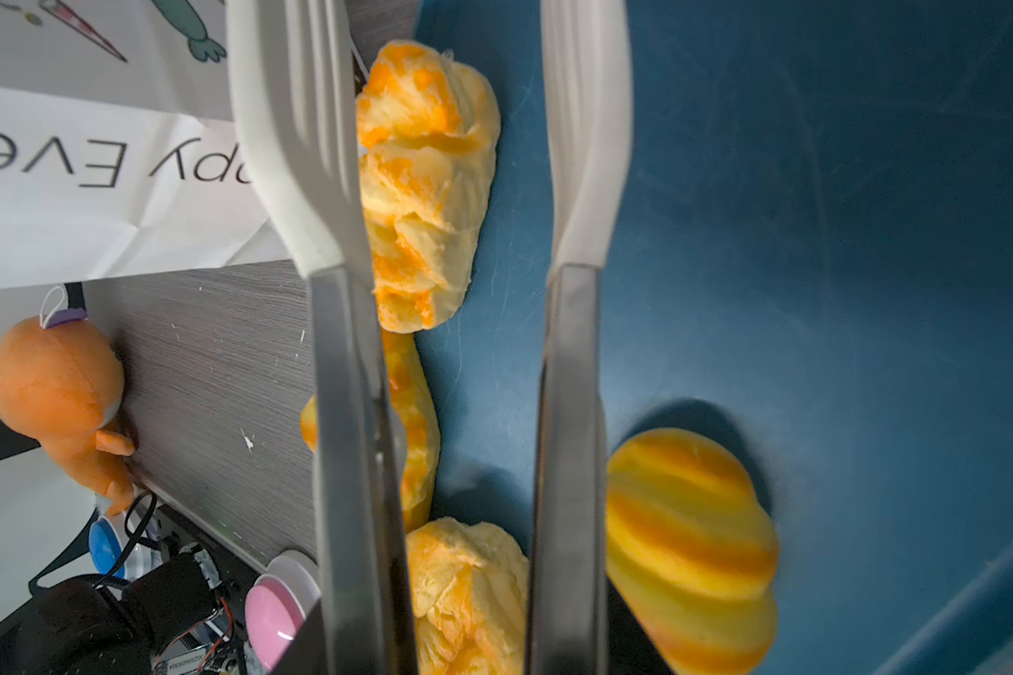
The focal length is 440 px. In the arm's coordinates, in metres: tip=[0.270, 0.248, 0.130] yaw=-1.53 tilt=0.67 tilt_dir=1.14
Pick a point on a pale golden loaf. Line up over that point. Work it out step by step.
Pale golden loaf: pixel (428, 112)
Going straight down, the gripper lands at: (616, 396)
Error right in the picture ≈ -0.063 m
Error up in the picture ≈ 0.106 m
Picture right, in the arm's axes = (cos(yaw), sin(yaw)) = (cos(-1.53), sin(-1.53)) = (0.041, -0.999)
Picture up, in the arm's axes = (-sin(yaw), cos(yaw)) = (0.999, 0.041)
Move = error right · picture right + error up · picture up = -0.063 · (0.041, -0.999) + 0.106 · (0.999, 0.041) = (0.103, 0.067) m
Target = tip + move = (0.270, 0.248) + (0.103, 0.067) = (0.373, 0.315) m
Length of the move = √(0.103² + 0.067²) = 0.123 m
Lined up already (within 0.02 m)? 0.123 ≥ 0.02, so no
